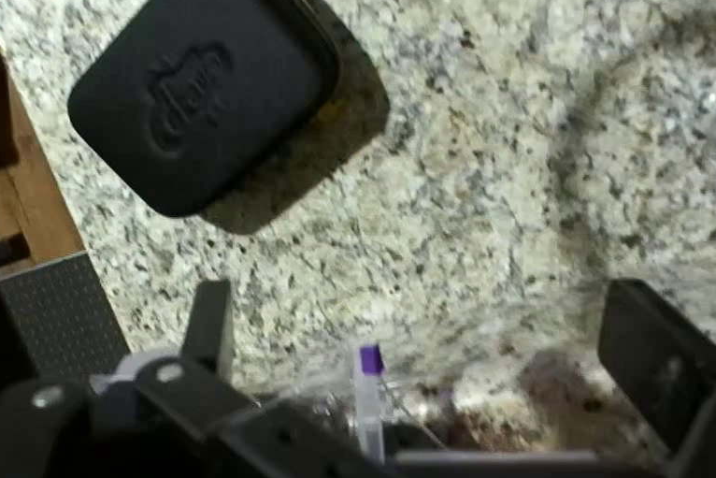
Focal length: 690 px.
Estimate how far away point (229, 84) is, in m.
0.393
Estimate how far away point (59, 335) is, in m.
1.586
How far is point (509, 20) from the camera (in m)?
0.360
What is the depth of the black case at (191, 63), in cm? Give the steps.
Actual span ≈ 10.8 cm
Endpoints: (139, 11), (273, 144)
Span in pixels = √((273 - 139)² + (144 - 11)²) = 189 px
Depth = focal length · actual span / span in pixels = 690 · 10.8 / 189 = 39.4 cm
